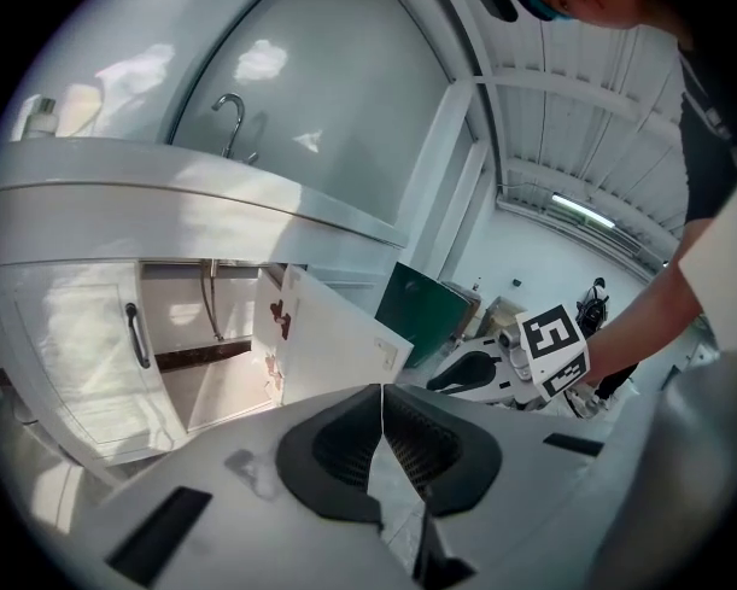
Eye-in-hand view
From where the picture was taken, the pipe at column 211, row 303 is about 0.550 metres away.
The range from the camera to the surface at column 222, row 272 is 0.590 metres.
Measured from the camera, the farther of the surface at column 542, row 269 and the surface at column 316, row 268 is the surface at column 542, row 269.
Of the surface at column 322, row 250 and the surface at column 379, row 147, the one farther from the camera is the surface at column 379, row 147.
